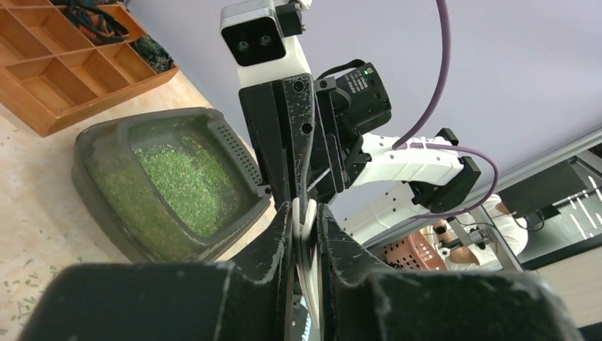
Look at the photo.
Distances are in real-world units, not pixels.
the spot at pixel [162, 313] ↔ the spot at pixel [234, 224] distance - 19 inches
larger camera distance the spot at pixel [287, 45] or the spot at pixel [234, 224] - The spot at pixel [234, 224]
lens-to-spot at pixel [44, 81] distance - 19 inches
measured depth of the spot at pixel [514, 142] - 32 inches
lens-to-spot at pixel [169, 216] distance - 16 inches
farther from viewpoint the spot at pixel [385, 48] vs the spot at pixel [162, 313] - The spot at pixel [385, 48]
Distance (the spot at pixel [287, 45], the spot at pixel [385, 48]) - 23 inches
